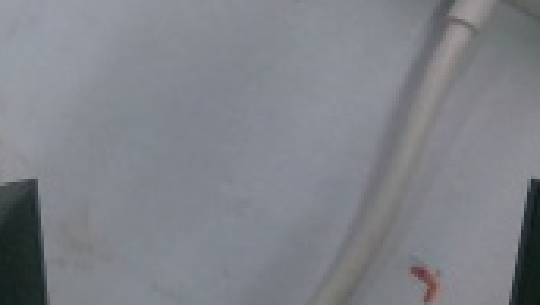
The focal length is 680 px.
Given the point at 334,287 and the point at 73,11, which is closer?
the point at 334,287

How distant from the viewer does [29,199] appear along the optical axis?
0.106m

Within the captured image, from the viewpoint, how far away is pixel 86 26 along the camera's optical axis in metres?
0.218

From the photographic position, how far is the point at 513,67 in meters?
0.205

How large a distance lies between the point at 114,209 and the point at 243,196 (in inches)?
1.59

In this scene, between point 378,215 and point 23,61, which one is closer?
point 378,215

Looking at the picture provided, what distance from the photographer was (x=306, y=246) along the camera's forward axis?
20.3 cm

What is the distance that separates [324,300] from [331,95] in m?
0.061

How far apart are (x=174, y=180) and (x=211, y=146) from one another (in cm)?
1.6

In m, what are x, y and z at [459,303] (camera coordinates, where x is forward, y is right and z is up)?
(0.197, 0.054, -0.044)

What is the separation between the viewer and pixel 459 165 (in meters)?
0.203

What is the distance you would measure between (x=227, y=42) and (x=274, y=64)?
0.016 meters

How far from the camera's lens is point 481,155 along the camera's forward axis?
203mm

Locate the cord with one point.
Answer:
(368, 231)

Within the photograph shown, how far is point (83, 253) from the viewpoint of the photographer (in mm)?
208

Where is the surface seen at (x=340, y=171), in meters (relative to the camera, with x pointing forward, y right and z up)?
(0.205, 0.021, -0.006)

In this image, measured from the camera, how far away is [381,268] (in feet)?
0.656
